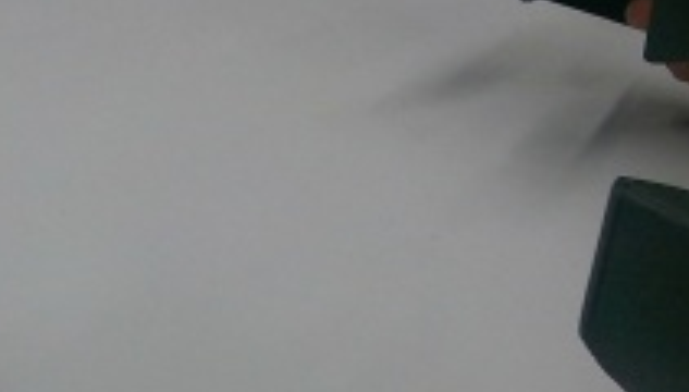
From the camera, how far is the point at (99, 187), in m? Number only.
0.208
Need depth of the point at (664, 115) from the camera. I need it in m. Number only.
0.375
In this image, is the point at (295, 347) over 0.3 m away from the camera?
No
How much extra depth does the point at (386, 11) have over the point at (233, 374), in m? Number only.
0.249
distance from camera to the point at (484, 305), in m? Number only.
0.211
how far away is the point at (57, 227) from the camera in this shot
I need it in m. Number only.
0.189
